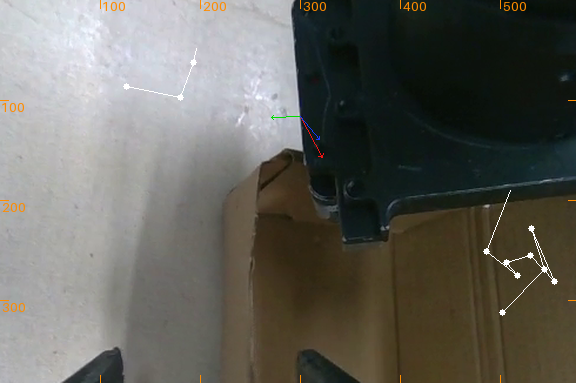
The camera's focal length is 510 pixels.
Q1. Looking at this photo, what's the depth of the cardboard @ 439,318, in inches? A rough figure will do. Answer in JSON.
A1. {"estimate_in": 9}

